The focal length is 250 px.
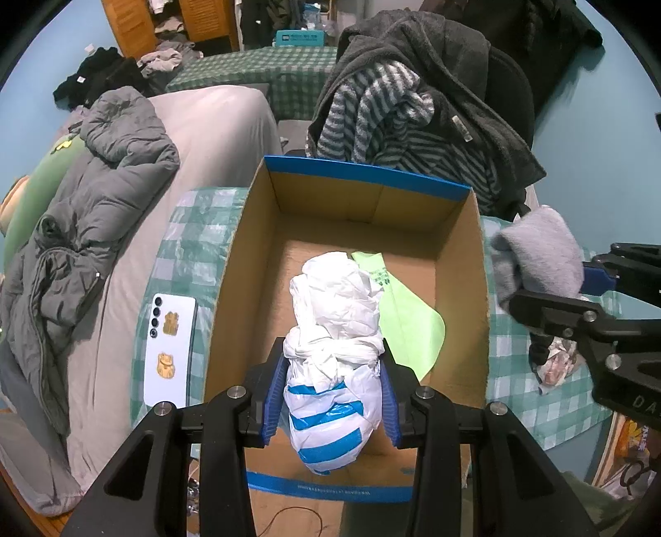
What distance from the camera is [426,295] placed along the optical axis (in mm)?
306

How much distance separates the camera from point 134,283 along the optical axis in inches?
22.10

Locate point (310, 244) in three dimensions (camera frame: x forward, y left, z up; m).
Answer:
(0.323, 0.024, 0.043)

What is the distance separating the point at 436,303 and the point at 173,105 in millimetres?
1290

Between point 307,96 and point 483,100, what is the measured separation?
1141mm

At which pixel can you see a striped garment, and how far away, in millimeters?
[393, 120], 383 millimeters

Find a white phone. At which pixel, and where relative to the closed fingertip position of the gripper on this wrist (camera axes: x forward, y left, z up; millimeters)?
[170, 351], offset (143, 207, -61)

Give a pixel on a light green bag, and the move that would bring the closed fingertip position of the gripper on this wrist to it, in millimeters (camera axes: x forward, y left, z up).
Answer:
[405,314], offset (166, -93, -10)

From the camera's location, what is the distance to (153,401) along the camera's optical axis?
249mm

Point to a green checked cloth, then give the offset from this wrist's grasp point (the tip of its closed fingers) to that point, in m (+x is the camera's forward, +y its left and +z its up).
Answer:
(186, 248), offset (0.188, 0.203, 0.077)

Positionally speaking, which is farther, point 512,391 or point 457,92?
point 457,92

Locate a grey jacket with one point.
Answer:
[83,215]

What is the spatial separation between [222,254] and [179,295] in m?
0.08

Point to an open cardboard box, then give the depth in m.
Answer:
(463, 264), 0.240 m

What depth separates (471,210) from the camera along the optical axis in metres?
0.23

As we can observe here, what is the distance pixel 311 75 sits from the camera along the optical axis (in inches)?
40.65

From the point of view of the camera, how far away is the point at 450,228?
0.913 feet

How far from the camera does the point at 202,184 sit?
689 mm

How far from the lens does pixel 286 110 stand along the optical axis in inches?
50.79

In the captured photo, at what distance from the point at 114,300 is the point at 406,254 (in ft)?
2.53

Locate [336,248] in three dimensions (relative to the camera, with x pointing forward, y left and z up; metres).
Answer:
(0.322, -0.010, 0.038)

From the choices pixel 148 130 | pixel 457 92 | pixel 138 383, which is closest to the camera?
pixel 138 383

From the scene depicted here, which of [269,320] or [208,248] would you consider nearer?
[269,320]
